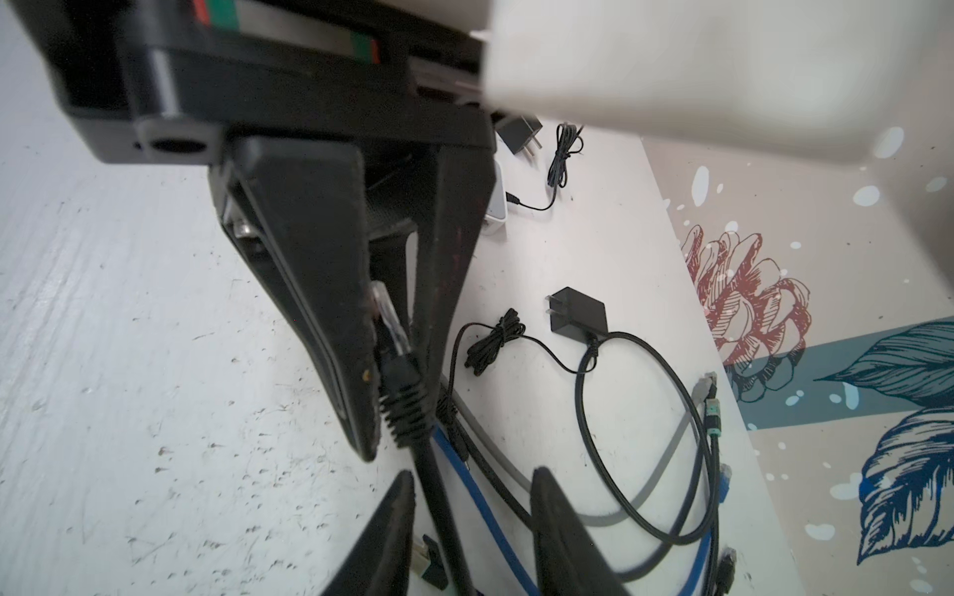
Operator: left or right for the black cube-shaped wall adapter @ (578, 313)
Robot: right
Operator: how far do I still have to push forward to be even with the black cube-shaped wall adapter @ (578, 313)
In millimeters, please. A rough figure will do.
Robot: 195
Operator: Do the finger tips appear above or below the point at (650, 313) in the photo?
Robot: below
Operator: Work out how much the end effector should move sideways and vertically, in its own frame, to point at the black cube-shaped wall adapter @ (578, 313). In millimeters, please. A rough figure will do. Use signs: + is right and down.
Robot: [94, 62]
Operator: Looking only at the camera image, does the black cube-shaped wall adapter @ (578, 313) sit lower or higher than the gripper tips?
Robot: higher
